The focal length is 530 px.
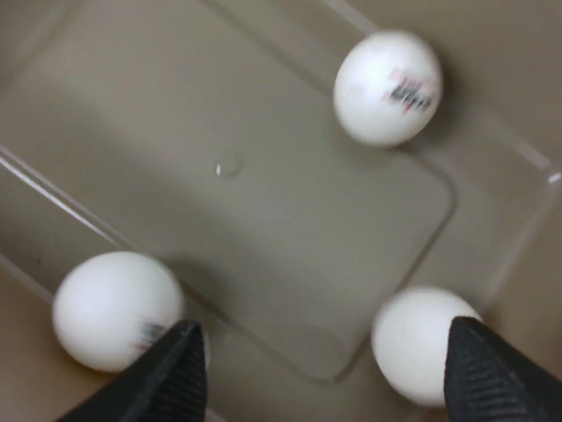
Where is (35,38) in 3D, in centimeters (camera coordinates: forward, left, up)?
(21.9, 9.7, 6.8)

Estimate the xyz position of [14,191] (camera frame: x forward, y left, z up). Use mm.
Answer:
(209, 101, 7)

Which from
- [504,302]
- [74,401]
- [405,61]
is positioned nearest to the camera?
[74,401]

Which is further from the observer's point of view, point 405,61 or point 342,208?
point 342,208

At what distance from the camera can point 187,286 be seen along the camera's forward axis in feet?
0.684

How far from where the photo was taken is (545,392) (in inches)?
3.17

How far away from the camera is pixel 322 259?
214mm

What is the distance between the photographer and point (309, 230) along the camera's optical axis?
216 mm

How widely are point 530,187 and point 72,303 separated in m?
0.188

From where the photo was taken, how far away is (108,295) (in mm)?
171

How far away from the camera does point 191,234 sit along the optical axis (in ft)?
0.695

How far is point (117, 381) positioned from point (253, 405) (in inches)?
4.87

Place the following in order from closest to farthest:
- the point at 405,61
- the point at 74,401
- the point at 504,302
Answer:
the point at 74,401 < the point at 405,61 < the point at 504,302

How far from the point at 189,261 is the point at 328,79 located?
0.096 meters

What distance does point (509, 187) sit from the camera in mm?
227

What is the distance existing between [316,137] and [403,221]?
0.050 m

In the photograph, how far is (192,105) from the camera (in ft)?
0.722

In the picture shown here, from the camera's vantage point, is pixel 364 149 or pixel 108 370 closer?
pixel 108 370

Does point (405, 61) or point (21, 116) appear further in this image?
point (21, 116)

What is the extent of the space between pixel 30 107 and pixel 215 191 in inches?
3.08

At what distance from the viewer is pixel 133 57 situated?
0.726ft

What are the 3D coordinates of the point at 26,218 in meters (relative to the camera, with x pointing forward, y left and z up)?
(0.208, 0.096, -0.003)

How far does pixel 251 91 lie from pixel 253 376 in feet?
0.379
